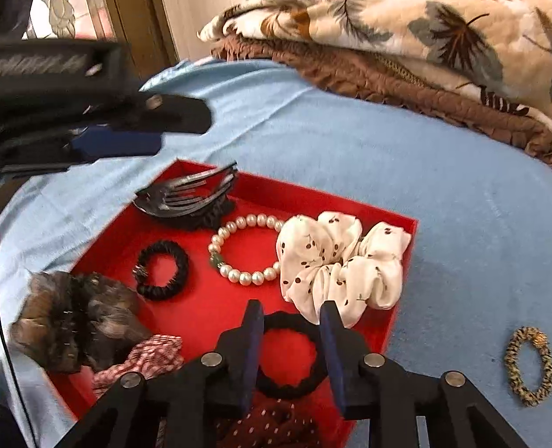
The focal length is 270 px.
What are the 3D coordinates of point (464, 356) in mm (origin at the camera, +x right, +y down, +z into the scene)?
(127, 89, 134)

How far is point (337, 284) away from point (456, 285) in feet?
0.351

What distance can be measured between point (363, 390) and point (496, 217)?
0.797ft

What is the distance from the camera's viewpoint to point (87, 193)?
31.7 centimetres

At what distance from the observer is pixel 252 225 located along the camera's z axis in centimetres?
22.9

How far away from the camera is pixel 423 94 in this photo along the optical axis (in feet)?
1.085

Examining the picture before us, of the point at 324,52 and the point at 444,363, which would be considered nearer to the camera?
the point at 444,363

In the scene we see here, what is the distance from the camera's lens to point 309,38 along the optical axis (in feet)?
1.252

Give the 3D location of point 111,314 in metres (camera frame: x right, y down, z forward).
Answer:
(-0.108, 0.057, 0.145)

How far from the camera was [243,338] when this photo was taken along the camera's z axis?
0.294 ft

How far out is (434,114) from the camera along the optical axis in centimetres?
34.3

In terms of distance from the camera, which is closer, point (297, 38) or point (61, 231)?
point (61, 231)

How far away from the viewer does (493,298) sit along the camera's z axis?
0.155 meters

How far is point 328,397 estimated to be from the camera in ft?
0.437

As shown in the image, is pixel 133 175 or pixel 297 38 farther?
pixel 297 38

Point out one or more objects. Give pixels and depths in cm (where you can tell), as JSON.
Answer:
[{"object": "black hair tie", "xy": [290, 358]}, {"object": "blue sheet", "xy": [493, 206], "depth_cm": 21.2}, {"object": "leopard-print tie", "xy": [530, 366]}]

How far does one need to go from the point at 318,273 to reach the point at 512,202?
24.5cm

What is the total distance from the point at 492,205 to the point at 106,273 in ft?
1.262
